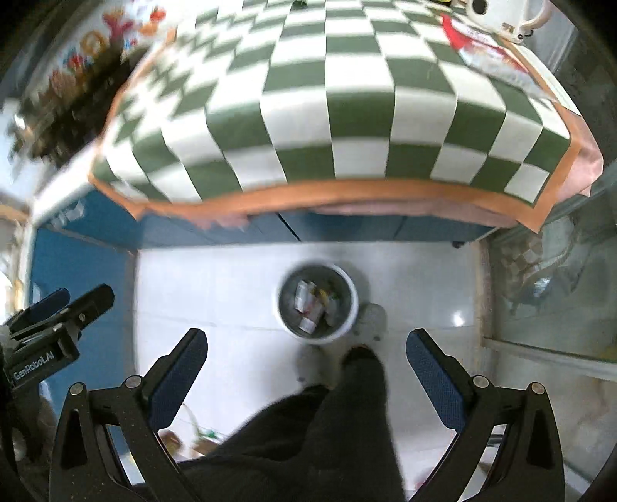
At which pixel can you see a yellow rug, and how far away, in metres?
No yellow rug in view, so I can't say.

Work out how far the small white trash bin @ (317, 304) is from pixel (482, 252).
0.787 meters

